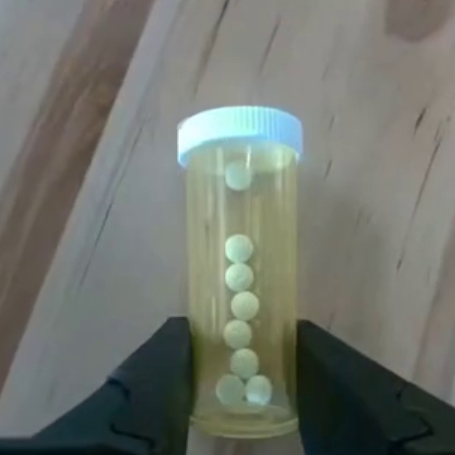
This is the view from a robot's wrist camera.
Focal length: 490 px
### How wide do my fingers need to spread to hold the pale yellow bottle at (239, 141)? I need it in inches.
0.9

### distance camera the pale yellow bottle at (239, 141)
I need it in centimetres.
10.1

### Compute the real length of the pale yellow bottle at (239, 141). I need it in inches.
2.6

